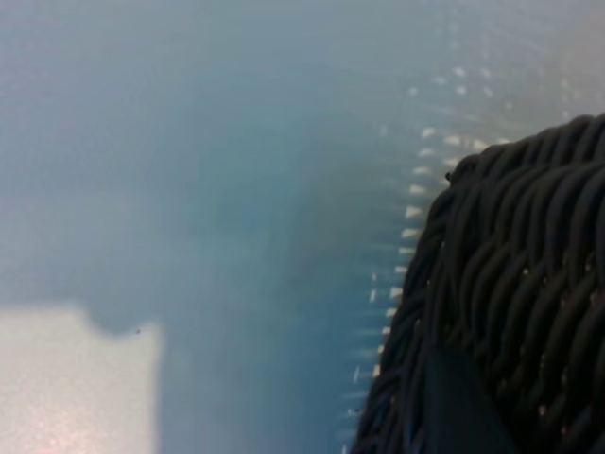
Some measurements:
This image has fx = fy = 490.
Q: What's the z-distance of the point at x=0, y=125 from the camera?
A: Roughly 11.7 cm.
